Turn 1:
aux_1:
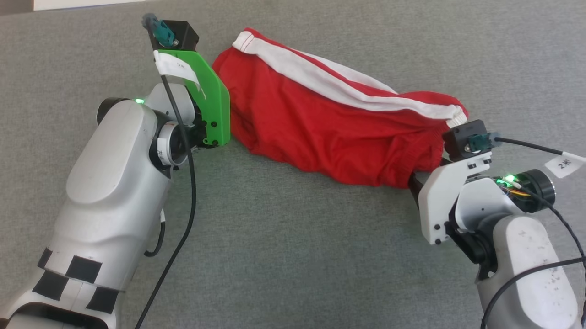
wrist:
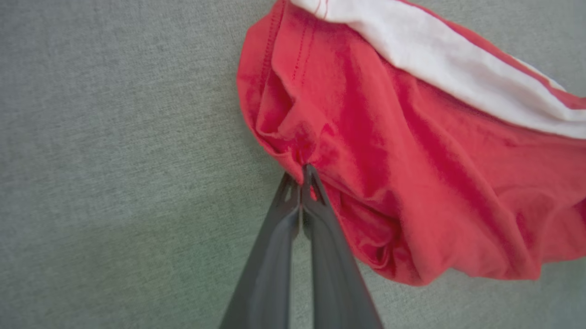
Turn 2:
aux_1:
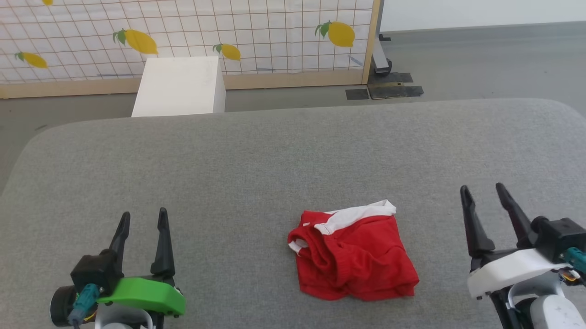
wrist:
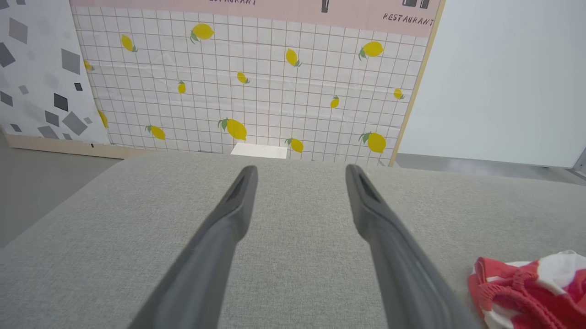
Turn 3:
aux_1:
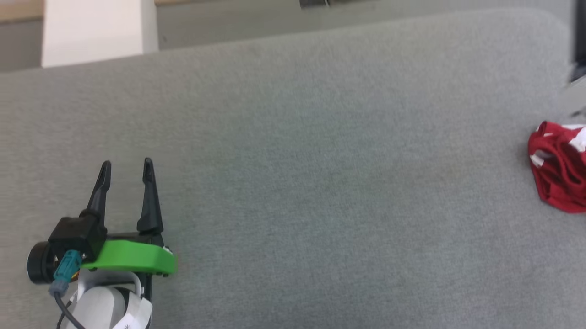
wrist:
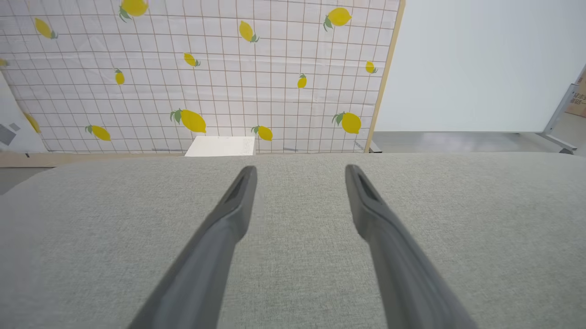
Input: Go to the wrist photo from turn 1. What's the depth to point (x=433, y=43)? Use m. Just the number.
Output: 0.126
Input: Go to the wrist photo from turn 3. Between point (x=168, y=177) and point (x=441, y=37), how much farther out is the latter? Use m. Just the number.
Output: 0.583
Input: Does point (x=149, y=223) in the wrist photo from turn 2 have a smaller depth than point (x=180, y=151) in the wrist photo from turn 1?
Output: no
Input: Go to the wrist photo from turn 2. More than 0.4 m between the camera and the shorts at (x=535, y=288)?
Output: no
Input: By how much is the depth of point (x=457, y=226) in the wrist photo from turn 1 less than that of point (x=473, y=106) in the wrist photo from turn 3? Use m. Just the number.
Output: 0.936
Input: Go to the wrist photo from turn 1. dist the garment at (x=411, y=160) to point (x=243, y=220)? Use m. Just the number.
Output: 0.095
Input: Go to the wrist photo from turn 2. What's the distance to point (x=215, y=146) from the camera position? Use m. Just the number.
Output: 0.954
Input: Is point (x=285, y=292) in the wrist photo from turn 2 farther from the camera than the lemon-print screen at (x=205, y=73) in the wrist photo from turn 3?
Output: no
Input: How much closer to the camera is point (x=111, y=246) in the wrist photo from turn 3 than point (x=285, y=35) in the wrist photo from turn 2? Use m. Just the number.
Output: 0.549
